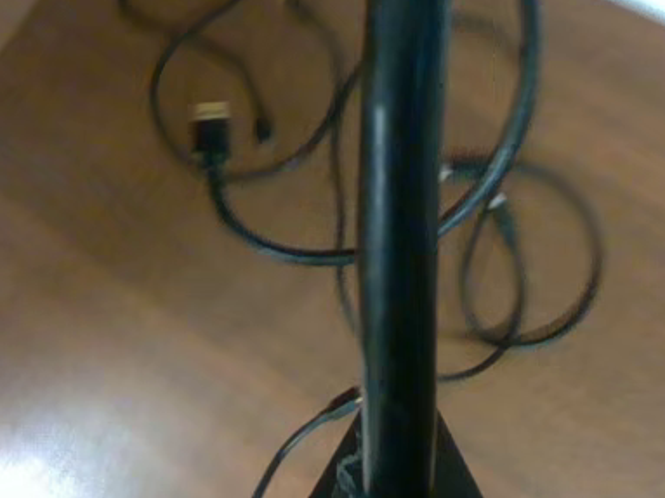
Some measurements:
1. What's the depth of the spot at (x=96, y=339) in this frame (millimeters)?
498
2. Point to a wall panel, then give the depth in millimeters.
Wall panel not found
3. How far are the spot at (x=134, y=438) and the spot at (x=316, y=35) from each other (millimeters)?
368
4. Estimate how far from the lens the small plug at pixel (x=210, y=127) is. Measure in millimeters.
508
